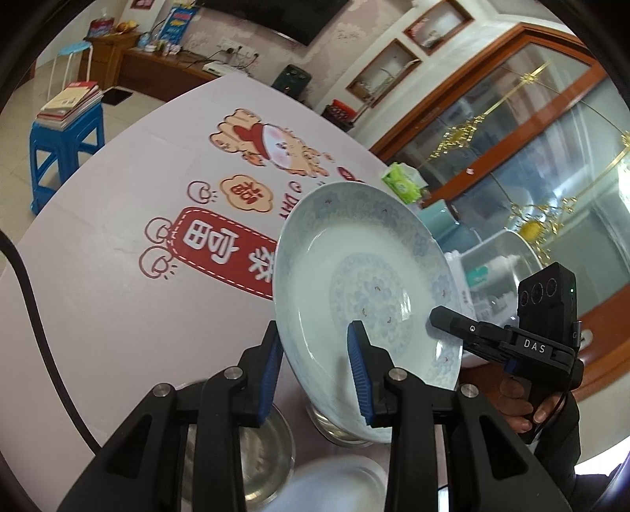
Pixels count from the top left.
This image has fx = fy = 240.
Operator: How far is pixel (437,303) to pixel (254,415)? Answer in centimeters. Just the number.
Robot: 19.1
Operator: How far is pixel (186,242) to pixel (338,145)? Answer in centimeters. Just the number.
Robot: 59.4
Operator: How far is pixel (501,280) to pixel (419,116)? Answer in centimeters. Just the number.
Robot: 125.0
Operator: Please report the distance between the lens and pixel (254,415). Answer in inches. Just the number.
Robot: 2.5
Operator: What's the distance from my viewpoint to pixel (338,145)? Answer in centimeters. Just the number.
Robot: 69.1
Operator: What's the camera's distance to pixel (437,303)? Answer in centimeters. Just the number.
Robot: 20.1
